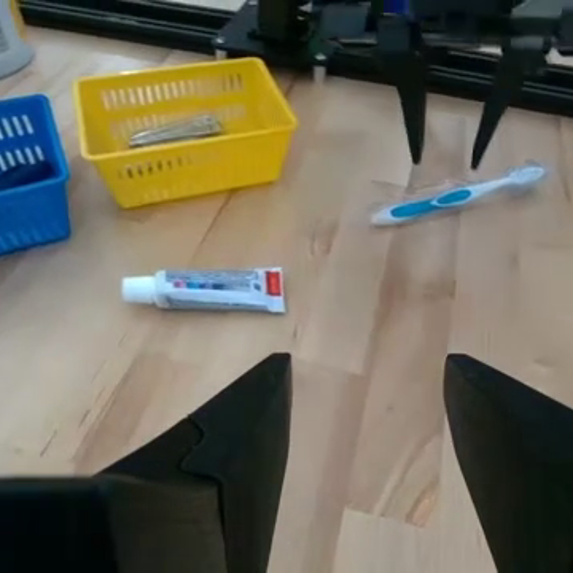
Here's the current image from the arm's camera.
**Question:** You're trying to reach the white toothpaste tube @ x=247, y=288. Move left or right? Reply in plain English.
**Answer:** Left.

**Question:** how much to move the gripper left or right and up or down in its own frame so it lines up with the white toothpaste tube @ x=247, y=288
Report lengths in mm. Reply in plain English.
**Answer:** The gripper should go 60 mm to the left and 57 mm down.

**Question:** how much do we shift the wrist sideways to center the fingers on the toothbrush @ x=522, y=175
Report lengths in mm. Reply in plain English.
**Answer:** 156 mm to the right or so.

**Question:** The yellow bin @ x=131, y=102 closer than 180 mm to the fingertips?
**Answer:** No.

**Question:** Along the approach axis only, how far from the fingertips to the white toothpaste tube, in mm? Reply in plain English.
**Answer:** That'd be 217 mm.

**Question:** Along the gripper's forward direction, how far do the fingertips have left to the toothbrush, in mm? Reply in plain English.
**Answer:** Around 345 mm forward.

